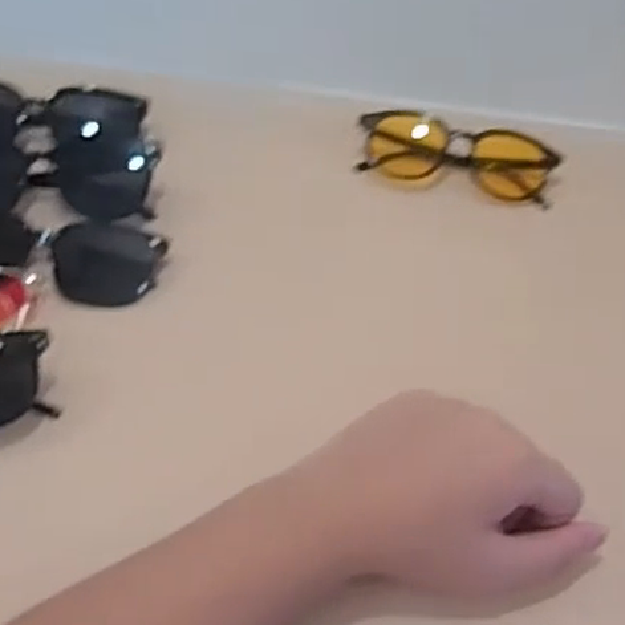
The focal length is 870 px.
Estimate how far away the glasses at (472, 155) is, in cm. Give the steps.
Opposite edges: (359, 127), (560, 166)
True size ≈ 14.5 cm
Size in pixels = √((560 - 359)² + (166 - 127)²) = 205 px
Depth = focal length · true size / size in pixels = 870 · 14.5 / 205 = 61.5 cm
